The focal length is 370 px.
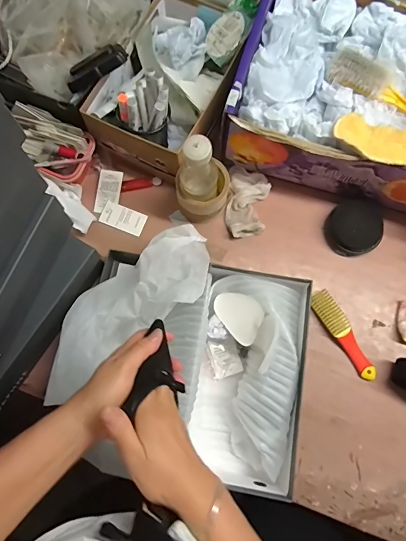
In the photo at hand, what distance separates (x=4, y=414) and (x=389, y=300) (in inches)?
25.70

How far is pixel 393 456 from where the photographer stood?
1.926 feet

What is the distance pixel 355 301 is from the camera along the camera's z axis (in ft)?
2.106

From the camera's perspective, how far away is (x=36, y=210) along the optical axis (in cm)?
46.5

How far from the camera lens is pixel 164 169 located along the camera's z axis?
649mm

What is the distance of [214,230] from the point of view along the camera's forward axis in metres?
0.667

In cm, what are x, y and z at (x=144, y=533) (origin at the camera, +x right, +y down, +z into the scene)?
(-5.3, 23.6, 34.2)

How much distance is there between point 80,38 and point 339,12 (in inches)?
17.05

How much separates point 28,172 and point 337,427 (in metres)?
0.572

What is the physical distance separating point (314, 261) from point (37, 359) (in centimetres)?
49.3

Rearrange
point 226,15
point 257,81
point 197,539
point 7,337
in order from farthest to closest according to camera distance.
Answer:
point 226,15, point 257,81, point 7,337, point 197,539

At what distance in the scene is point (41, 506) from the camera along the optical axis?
1.854ft

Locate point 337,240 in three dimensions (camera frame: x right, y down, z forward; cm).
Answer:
(23.3, -5.3, 65.5)

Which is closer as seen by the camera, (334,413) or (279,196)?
(334,413)

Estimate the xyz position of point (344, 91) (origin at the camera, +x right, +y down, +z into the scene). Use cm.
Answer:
(22.9, -28.9, 60.4)

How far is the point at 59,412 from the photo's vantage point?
37.1 centimetres

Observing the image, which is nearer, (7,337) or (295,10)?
(7,337)

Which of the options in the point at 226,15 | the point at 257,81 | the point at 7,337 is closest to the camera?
the point at 7,337

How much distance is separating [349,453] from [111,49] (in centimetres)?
73.4

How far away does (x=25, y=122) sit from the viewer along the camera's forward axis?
63.5 cm

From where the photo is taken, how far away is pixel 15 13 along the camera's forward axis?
598 millimetres

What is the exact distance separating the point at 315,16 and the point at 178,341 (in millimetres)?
587

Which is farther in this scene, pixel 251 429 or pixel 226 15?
pixel 226 15
